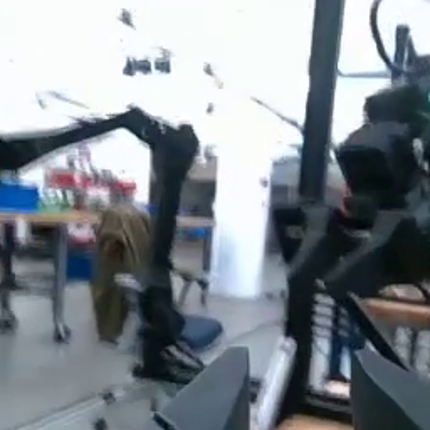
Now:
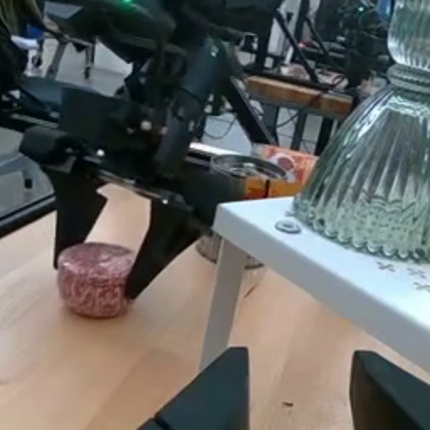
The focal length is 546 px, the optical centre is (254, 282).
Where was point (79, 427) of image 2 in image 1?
out of view
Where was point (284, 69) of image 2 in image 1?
[398, 291]
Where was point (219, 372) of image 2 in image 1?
on the gripper
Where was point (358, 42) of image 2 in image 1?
out of view
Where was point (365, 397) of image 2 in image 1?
on the gripper
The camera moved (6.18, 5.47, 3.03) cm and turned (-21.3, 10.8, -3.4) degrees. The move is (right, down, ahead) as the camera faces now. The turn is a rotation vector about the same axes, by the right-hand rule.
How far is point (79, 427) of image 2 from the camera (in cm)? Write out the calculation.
In image 1: out of view, so can't triangulate
Depth by eye ≈ 30.6 cm
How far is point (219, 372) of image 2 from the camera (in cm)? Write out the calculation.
In image 1: it moves with the camera, so can't triangulate
Depth by eye ≈ 9.3 cm
